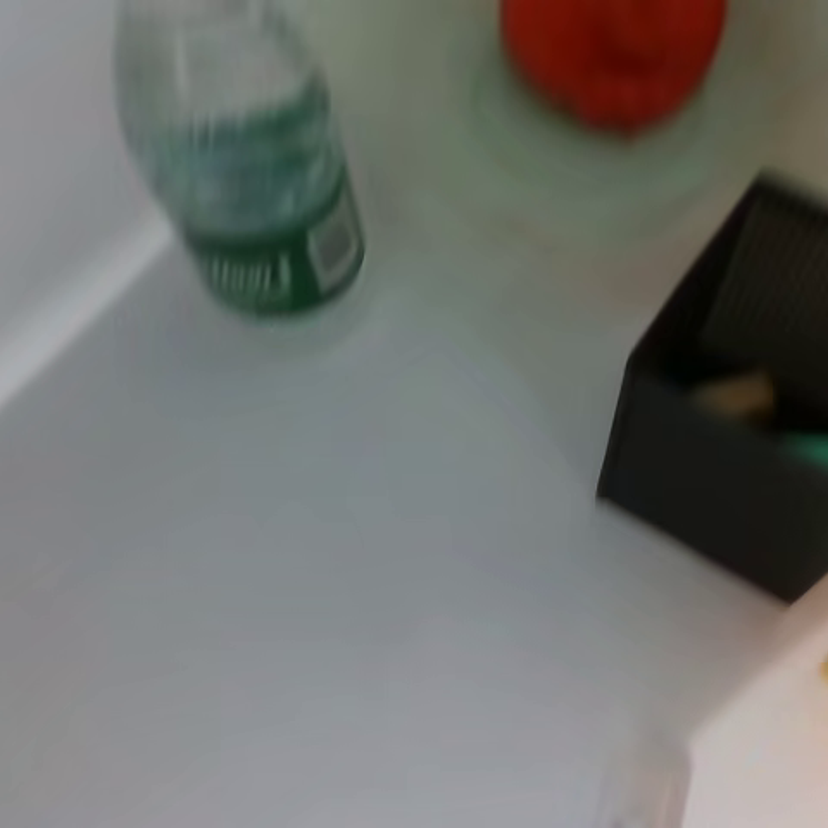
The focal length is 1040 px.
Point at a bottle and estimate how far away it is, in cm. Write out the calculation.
Pixel: (221, 87)
Edges: (144, 172), (333, 126)
Size in the image = sqrt((333 - 144)^2 + (172 - 126)^2) = 195 px
Actual size: about 5.5 cm
Depth = focal length * actual size / size in the image = 1040 * 5.5 / 195 = 29.3 cm
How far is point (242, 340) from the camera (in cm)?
38.7
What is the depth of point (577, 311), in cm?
38.6
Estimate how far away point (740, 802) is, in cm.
30.9
